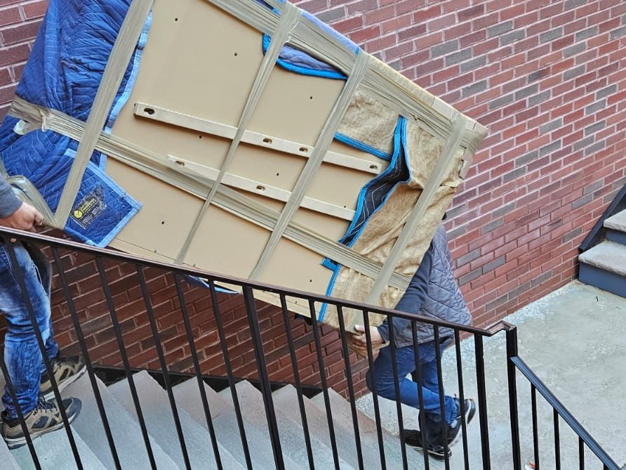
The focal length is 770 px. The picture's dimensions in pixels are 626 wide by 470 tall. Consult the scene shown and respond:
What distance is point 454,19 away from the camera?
4.37m

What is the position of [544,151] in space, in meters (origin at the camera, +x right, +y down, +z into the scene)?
(1.48, -0.54, 5.14)

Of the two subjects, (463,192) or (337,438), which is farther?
(463,192)

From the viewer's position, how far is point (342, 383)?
452 cm

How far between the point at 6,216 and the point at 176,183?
1.93ft

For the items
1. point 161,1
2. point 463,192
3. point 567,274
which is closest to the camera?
point 161,1

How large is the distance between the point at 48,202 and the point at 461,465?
2469 mm

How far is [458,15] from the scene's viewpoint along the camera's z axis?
172 inches

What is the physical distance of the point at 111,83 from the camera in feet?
8.07

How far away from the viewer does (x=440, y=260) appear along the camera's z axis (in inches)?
135

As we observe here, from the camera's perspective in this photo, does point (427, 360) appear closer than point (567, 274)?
Yes

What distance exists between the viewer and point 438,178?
3078 mm

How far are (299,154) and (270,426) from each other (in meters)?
0.97

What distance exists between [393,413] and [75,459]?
2.28 metres

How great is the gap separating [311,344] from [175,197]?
1806 millimetres

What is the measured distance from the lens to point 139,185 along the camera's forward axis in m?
2.62

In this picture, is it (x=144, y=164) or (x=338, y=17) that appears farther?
(x=338, y=17)

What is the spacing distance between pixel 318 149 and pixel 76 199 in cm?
88

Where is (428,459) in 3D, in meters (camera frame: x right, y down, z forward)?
(0.49, 0.96, 3.33)

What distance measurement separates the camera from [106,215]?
262 cm

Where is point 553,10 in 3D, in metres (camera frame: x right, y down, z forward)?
(1.44, -1.36, 4.83)

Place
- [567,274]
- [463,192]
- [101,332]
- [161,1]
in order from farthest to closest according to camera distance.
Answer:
1. [567,274]
2. [463,192]
3. [101,332]
4. [161,1]

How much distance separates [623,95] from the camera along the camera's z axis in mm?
5490
